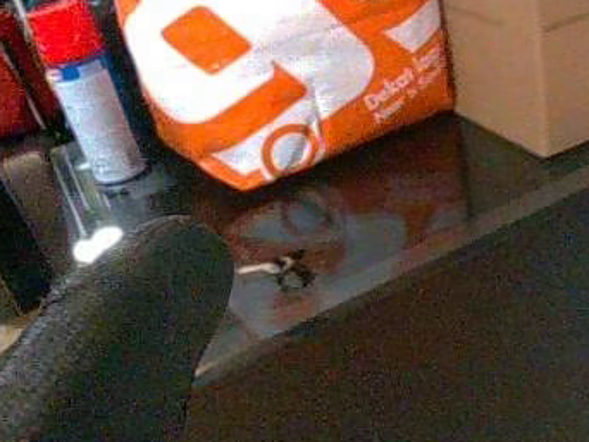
1. Give me the range from the camera to the orange bag at pixel (274, 0).
(A) 22.2 in
(B) 37.9 in
(A)
2. Please tell me whether pixel (303, 193) or pixel (83, 374) is farther from the camera.
(A) pixel (303, 193)
(B) pixel (83, 374)
(A)
3. So how far away from us is pixel (431, 109) in this picture?
(A) 6.1 in
(B) 25.6 in
(C) 12.5 in
(D) 3.0 in
(B)
4. What's the front-to-back distance from pixel (193, 358) to pixel (38, 9), relative to the camera?
(A) 80.6 in
(B) 22.2 in
(C) 42.3 in
(B)
5. If you stretched a string from the orange bag at pixel (274, 0) straight to pixel (303, 193), how long would it be?
(A) 6.4 in
(B) 9.3 in
(C) 4.5 in
(D) 13.4 in
(A)
6. how far away is pixel (238, 167) from the camera in this shot
(A) 11.5 in
(B) 24.1 in
(B)
7. Pixel (179, 207) is how far from the camera?
(A) 25.3 in
(B) 13.1 in
(C) 6.8 in
(D) 48.8 in
(A)
